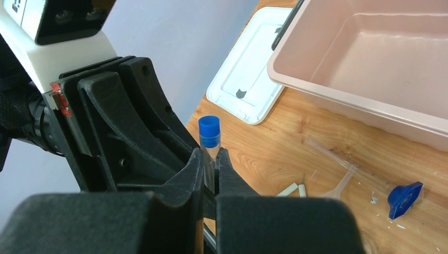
If this were one lens of a stereo pair, which would show the larger disparity between left and right images: the blue cap seen at (209,121) or the blue lid seen at (403,195)?
Answer: The blue cap
Swiping the blue lid seen at (403,195) away from the gripper: left or right, from the camera's view?
Answer: Right
Which half of the photo, left or right, would you crop off to keep the blue lid seen at (403,195)?
Answer: Left
